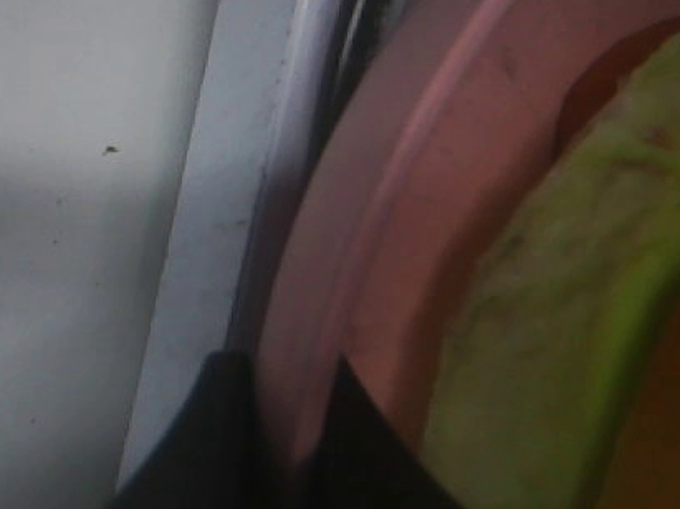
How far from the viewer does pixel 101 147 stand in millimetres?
161

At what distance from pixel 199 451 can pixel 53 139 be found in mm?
89

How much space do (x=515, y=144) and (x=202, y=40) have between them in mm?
71

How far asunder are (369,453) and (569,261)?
52mm

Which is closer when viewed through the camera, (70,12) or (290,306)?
(290,306)

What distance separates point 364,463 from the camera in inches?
3.46

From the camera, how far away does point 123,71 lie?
159 mm

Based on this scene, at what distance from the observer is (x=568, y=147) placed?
13.0 cm

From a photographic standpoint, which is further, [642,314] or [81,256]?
[81,256]

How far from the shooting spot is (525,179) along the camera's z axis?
13.3cm

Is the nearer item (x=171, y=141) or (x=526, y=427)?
(x=526, y=427)

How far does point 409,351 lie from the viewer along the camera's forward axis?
0.13 metres

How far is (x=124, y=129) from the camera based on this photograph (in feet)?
0.53

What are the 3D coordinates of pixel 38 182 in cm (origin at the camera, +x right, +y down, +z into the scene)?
(-5.8, -1.4, 15.5)

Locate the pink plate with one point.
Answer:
[401, 180]

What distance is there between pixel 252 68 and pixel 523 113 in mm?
44

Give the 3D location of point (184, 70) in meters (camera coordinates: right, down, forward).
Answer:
(-0.032, -0.038, 0.166)

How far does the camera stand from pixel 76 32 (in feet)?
0.50
